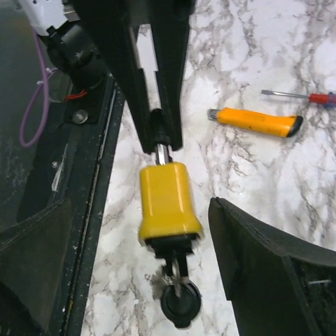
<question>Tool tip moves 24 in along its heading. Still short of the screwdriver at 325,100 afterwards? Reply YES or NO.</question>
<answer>NO</answer>
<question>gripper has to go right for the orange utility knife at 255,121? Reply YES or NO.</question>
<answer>YES</answer>
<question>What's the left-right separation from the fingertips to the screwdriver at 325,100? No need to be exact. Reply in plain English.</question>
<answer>The sideways correction needed to align the end effector with the screwdriver at 325,100 is 27 cm right.</answer>
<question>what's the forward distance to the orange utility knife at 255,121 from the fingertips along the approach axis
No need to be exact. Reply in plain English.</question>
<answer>The remaining forward travel before the fingers are even with the orange utility knife at 255,121 is 25 cm.</answer>
